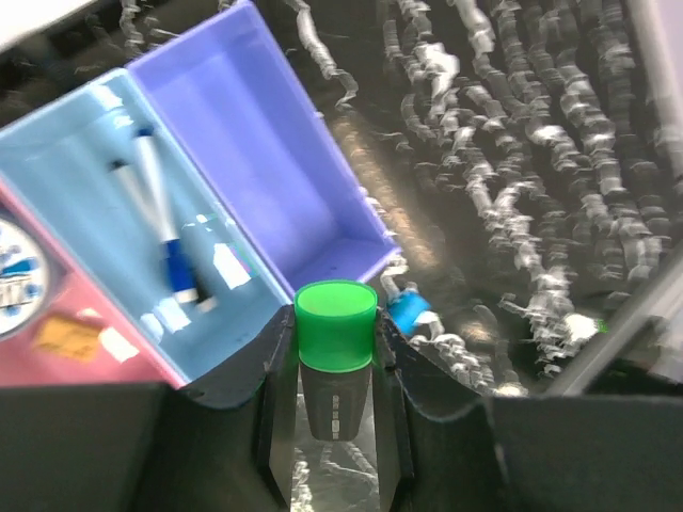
Please compute the straight-line distance between the bins @ 267,160 and point 335,211. Answer in meters.
About 0.061 m, straight-line.
Measure the straight-line distance from point 220,129 to point 494,372. Answer in meters.
Estimated: 0.345 m.
the bins @ 267,160 further from lens than point 506,313
Reply YES or NO.
NO
distance from camera to point 335,211, in meters?
Its depth is about 0.311 m.
